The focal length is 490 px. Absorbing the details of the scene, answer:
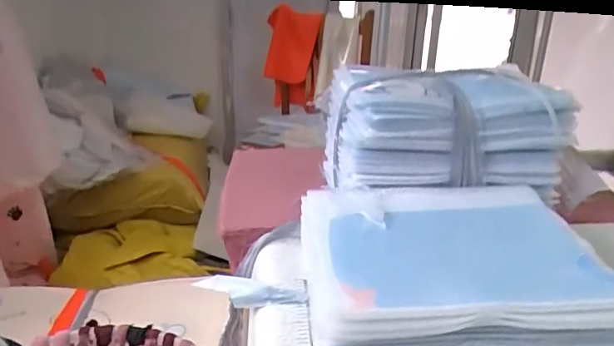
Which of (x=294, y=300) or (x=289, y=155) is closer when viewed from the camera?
(x=294, y=300)

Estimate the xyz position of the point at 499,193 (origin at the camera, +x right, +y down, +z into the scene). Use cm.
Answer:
(19.9, 2.1, 51.1)

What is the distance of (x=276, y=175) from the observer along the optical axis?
0.793 meters

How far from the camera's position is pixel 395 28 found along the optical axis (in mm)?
1680

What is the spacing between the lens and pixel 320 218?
47.7 cm

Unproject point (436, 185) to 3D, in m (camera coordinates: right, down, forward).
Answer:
(0.136, 0.014, 0.519)

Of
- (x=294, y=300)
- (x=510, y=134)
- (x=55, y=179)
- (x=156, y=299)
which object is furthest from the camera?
(x=55, y=179)

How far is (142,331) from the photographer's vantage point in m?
0.717

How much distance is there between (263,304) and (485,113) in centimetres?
29.1

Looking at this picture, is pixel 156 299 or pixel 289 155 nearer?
pixel 289 155

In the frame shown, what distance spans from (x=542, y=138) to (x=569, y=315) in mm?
223

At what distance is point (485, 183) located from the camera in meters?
0.521

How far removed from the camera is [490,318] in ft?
1.138

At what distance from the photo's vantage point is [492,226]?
0.426 m

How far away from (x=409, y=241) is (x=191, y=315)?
0.923 m

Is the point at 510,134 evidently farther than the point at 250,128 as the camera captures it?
No

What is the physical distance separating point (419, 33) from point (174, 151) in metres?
1.015

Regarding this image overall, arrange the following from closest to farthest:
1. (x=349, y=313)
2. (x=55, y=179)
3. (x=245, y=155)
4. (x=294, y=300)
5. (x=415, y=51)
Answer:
(x=349, y=313), (x=294, y=300), (x=245, y=155), (x=55, y=179), (x=415, y=51)

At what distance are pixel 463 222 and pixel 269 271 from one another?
20.2 centimetres

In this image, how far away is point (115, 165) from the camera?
154.9cm

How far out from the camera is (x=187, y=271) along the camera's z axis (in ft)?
4.510

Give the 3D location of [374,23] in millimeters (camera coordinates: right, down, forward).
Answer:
(248, -545, 1803)

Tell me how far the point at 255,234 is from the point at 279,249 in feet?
0.150
